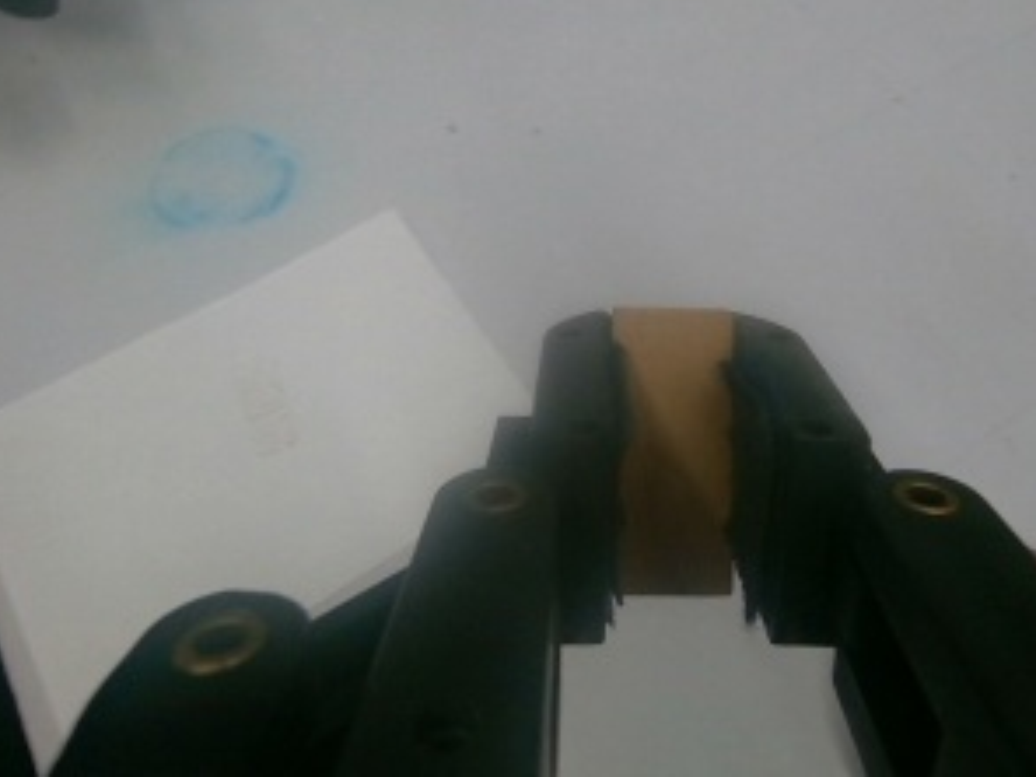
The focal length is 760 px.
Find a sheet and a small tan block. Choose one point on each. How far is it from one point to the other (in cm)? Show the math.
Sheet: at (215, 463), depth ≈ 22.1 cm
Small tan block: at (677, 442), depth ≈ 9.5 cm
Difference in the image plane ≈ 12.4 cm
Depth difference = 22.1 - 9.5 = 12.6 cm
Distance = √(difference in the image plane² + depth difference²) = √(12.4² + 12.6²) = 17.7 cm
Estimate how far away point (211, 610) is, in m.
0.06
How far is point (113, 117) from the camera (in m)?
0.28
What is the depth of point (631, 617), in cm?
20.7
